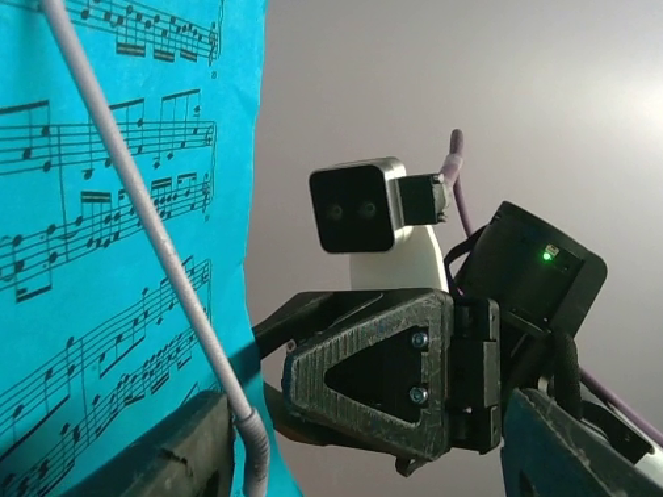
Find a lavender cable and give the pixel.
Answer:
(139, 195)

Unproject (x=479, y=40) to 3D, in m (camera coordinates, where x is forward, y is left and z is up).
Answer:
(0.560, -0.167, 0.234)

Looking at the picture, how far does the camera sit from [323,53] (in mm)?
581

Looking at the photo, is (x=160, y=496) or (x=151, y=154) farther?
(x=151, y=154)

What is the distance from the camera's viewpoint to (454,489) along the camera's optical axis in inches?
26.54

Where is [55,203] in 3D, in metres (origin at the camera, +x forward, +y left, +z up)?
(0.081, 0.042, 0.007)

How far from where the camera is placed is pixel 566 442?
6.8cm

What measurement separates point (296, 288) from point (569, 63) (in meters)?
0.410

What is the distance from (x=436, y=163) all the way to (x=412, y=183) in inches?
14.85

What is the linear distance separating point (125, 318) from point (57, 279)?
0.072ft

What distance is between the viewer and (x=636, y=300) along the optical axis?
0.596 meters

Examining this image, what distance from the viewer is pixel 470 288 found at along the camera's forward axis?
0.282 m

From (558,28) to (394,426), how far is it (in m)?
0.532

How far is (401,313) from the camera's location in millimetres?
188

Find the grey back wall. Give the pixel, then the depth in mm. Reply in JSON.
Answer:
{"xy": [496, 74], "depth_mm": 566}

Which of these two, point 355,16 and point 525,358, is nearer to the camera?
point 525,358

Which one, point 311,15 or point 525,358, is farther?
point 311,15

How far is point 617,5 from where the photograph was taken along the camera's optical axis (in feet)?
1.762

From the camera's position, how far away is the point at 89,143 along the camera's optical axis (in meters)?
0.086
